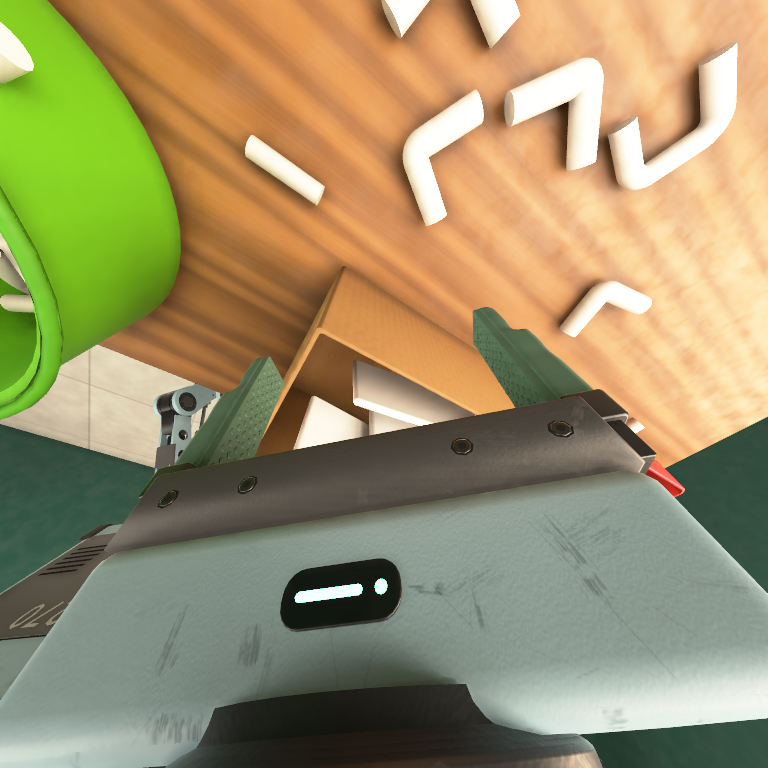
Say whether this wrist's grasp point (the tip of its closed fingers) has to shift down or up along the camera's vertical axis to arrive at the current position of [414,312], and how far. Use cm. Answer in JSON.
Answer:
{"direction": "up", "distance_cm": 9.7}

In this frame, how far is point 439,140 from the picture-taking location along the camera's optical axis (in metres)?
0.308

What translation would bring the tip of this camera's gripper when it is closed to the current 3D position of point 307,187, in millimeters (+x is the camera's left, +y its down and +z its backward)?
(88, -223, -184)

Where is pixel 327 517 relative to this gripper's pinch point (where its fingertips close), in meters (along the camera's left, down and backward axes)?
(0.005, 0.046, 0.097)

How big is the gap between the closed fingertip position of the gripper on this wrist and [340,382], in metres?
0.393

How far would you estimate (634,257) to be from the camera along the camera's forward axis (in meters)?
0.413

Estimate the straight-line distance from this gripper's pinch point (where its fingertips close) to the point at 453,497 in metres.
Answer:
0.109

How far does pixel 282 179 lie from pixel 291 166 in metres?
0.018

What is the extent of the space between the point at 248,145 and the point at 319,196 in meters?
0.088

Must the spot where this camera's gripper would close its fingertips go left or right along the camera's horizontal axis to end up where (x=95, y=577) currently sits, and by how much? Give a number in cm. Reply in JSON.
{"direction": "left", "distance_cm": 5.0}

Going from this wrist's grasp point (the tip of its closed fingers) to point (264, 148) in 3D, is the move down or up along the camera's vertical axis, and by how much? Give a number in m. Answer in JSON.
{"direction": "up", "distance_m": 0.254}

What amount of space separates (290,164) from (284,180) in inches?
0.72

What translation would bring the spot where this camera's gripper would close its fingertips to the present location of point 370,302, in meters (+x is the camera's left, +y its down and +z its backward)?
(0.011, -0.087, -0.204)

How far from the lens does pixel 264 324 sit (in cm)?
46.7

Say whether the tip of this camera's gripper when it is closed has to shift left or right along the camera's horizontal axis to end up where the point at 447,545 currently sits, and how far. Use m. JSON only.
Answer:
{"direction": "right", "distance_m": 0.017}

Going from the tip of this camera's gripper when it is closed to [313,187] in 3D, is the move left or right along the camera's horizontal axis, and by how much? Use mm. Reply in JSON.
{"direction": "left", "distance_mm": 80}

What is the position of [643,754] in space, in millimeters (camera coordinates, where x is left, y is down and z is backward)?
(-1412, 2016, -1481)

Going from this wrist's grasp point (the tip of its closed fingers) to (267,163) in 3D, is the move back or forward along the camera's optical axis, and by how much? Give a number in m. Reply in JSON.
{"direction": "forward", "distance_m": 0.170}

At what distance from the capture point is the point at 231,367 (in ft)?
1.698

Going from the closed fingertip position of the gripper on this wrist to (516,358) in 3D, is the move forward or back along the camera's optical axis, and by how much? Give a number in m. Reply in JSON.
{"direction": "back", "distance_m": 0.051}
